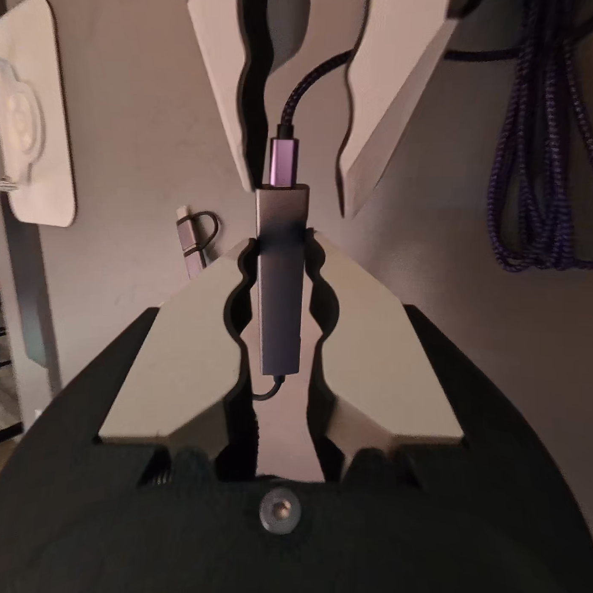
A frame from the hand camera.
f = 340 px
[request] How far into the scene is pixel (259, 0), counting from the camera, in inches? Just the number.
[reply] 3.8
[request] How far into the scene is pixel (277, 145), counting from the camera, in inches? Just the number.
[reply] 4.9
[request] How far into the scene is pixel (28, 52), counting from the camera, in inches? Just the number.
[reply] 13.2
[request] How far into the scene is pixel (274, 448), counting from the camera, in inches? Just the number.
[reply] 10.8
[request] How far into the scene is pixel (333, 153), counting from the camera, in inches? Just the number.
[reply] 7.6
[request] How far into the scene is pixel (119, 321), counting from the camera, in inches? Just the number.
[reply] 14.1
